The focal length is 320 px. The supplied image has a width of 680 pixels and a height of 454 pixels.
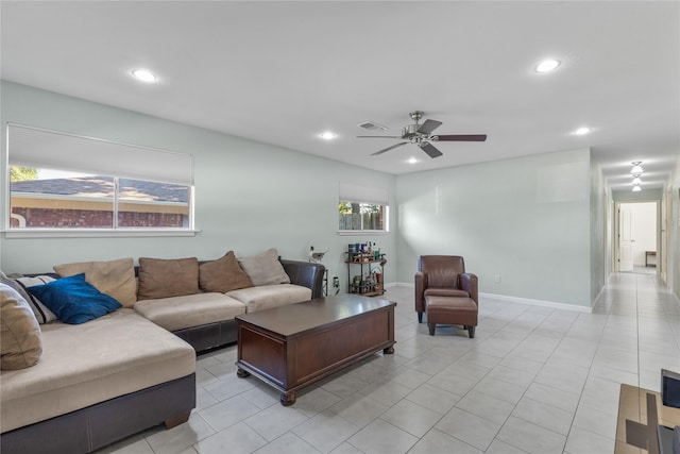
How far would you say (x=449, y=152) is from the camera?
16.7ft

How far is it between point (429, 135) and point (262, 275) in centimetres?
262

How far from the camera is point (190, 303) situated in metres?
3.10

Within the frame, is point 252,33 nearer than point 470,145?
Yes

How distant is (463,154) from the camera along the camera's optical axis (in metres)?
5.20

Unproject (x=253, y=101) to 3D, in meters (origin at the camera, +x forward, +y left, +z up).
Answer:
(3.17, 0.86, 1.24)

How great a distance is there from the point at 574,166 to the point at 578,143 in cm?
48

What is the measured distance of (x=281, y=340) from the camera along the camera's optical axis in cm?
227

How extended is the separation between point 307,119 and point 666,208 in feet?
27.8

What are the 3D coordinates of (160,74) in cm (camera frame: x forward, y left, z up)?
(264, 148, 126)

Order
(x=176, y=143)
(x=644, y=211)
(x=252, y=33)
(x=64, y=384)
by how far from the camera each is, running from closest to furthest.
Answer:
(x=64, y=384) → (x=252, y=33) → (x=176, y=143) → (x=644, y=211)

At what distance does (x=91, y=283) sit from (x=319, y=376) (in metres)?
2.24

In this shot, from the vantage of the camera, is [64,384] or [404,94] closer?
[64,384]

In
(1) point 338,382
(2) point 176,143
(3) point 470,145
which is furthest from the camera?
(3) point 470,145

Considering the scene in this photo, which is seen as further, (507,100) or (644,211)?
(644,211)

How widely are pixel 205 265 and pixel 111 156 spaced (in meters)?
1.49

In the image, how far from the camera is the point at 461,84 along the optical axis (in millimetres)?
2750

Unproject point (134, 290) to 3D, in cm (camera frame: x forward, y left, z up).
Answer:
(312, 201, -62)

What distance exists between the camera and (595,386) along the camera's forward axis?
251cm

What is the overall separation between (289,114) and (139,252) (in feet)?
7.34

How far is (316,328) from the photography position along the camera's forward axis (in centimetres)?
243

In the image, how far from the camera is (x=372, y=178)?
6.54 meters

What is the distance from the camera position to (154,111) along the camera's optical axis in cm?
345
